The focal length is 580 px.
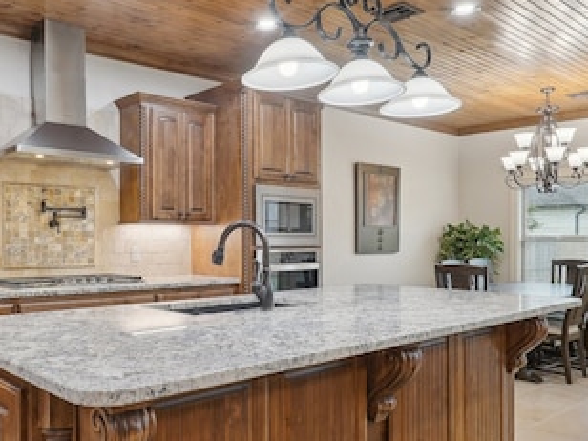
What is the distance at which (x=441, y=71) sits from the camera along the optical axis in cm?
554

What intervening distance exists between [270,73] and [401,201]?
5.22m

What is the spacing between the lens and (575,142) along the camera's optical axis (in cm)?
746

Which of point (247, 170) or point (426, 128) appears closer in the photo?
point (247, 170)

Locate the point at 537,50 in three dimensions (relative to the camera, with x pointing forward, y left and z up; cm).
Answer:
(506, -192, 136)

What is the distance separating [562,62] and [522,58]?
0.42 meters

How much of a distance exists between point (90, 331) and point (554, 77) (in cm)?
537

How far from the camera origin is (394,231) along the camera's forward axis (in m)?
7.15

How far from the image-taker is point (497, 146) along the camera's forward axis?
26.4ft

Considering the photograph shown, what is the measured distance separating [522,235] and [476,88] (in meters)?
2.43

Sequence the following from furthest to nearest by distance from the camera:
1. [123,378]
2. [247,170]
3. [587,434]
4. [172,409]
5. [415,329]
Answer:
[247,170]
[587,434]
[415,329]
[172,409]
[123,378]

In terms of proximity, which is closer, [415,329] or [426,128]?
[415,329]

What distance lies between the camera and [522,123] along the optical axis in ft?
25.6

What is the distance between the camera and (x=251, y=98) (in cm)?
473

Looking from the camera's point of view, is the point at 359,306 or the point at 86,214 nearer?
the point at 359,306

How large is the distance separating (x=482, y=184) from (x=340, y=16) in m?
4.54

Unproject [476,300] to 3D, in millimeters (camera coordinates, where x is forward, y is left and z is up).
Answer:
(2957, -868, -397)

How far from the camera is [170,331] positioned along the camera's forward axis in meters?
1.89

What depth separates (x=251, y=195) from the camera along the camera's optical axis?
470cm

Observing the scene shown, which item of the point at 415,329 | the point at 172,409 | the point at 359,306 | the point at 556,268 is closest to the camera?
the point at 172,409

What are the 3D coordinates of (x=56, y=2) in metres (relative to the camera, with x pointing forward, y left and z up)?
(3.61, 1.54, 1.40)

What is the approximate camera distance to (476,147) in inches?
323

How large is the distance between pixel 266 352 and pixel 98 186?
330cm
